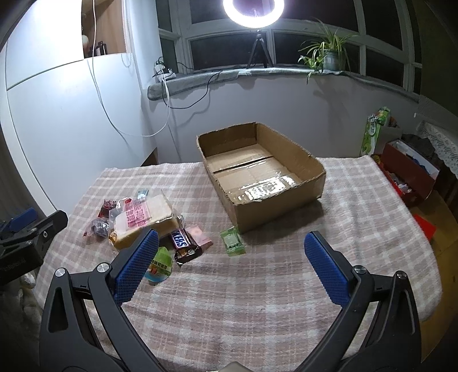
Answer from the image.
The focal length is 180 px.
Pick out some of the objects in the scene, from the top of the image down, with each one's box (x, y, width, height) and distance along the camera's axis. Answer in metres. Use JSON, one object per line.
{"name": "green potted plant", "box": [298, 19, 56, 53], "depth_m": 0.499}
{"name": "green carton", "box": [360, 107, 31, 49], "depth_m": 0.604}
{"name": "cardboard box", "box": [197, 123, 129, 110], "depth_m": 0.361}
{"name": "packaged bread loaf", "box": [109, 192, 72, 58], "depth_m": 0.242}
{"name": "pink snack packet", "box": [185, 225, 28, 26], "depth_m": 0.246}
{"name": "green snack packet", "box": [220, 227, 26, 29], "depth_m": 0.248}
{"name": "Snickers candy bar", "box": [171, 229, 31, 37], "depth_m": 0.228}
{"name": "green snack packet", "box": [144, 247, 28, 36], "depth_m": 0.201}

